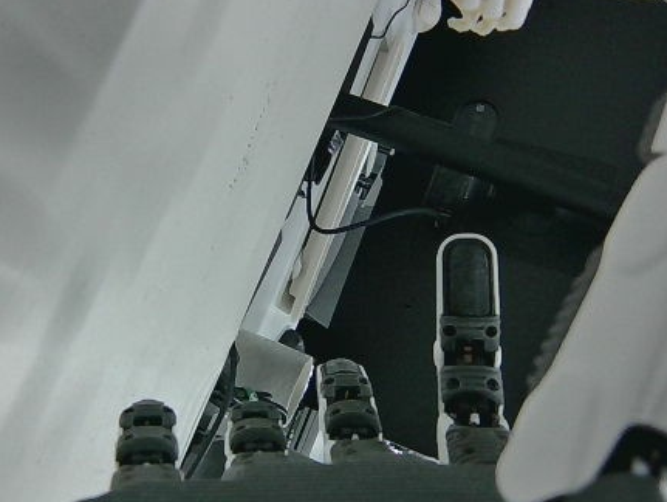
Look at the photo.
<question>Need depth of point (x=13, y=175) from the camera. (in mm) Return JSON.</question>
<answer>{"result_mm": 176}</answer>
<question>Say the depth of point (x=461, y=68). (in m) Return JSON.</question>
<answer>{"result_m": 0.760}</answer>
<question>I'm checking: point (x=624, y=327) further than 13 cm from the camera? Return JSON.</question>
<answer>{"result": false}</answer>
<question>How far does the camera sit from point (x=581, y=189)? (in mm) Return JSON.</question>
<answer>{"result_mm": 678}</answer>
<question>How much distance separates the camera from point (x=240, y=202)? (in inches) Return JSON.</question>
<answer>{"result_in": 15.0}</answer>
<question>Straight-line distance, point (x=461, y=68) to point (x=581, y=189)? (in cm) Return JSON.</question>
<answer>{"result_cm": 18.3}</answer>
